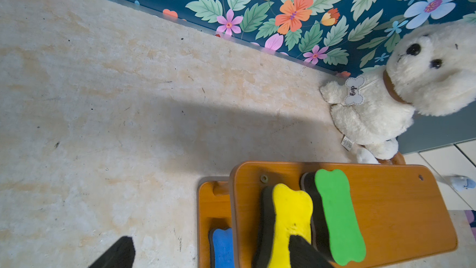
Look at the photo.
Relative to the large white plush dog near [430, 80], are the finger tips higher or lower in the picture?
lower

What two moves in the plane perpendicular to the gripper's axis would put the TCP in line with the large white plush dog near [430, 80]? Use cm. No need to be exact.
right: 34, up: 4

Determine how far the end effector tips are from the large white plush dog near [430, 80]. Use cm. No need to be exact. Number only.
41

